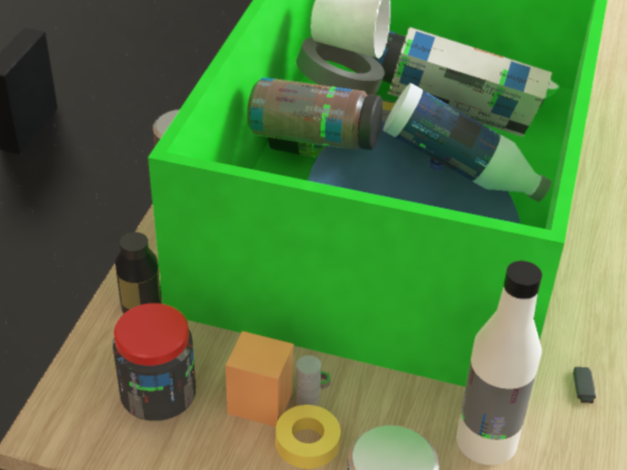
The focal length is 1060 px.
Guess how far the cup located at 353,21 is from the lens. Answer in m. 1.32 meters
Camera distance of the surface at 251,371? Answer in m. 1.02 meters
is the camera less than 0.5 meters away from the box located at 472,81
Return a boolean. false
Could you estimate how far the surface at 202,373 is from the camera? Answer in m. 1.11 meters
What's the depth of the jar located at 314,114 in this frame? Answer in m. 1.18 meters
Which is further off, the surface at 59,68 or the surface at 610,311? the surface at 59,68
Find the depth of the surface at 546,350. Answer in m. 1.15 meters
